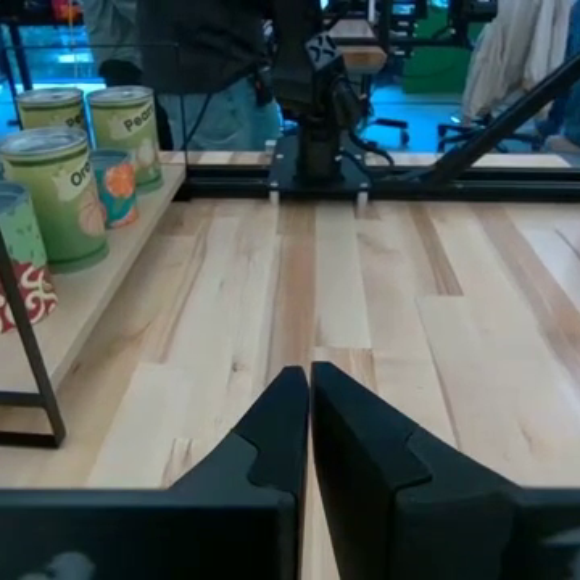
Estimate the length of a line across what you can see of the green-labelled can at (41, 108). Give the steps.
Physical size ≈ 5.7 cm
Edges: (20, 108), (82, 108)
Size in pixels = 82 - 20 = 62 px
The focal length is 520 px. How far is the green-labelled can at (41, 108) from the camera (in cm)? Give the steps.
Distance = focal length · physical size / size in pixels = 520 · 5.7 / 62 = 47.8 cm
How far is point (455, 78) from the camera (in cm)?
343.2
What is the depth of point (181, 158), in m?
0.712
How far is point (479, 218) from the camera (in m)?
0.602
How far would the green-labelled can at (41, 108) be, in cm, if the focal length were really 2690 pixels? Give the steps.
Distance = focal length · physical size / size in pixels = 2690 · 5.7 / 62 = 247.3 cm
